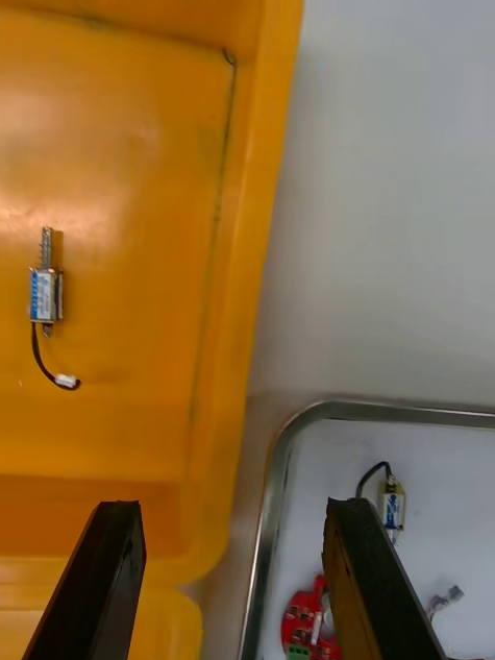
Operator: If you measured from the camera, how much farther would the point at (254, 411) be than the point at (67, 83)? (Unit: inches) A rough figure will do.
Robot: 2
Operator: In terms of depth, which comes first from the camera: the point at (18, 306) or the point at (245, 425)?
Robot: point at (18, 306)
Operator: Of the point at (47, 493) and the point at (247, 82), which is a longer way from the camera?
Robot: point at (47, 493)
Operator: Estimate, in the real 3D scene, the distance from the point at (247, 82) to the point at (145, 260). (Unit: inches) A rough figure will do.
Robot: 4
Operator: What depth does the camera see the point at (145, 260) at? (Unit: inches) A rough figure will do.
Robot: 10
